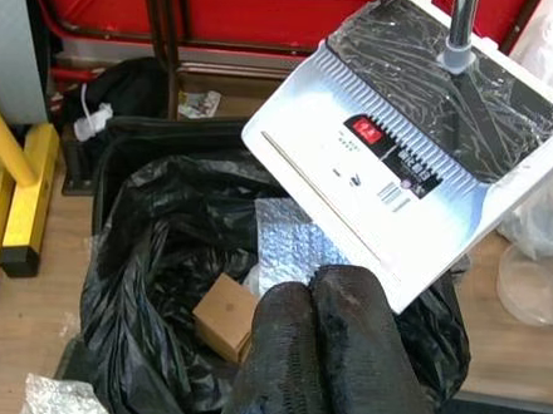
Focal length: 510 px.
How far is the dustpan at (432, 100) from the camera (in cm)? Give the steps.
Physical size ≈ 25.2 cm
Edge pixels: (352, 15), (524, 198)
Size in the image = √((524 - 352)² + (198 - 15)²) = 251 px
Distance from the camera = focal length × physical size / size in the image = 510 × 25.2 / 251 = 51.2 cm
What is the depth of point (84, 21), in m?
0.955
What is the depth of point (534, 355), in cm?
91.9
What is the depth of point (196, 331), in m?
0.806
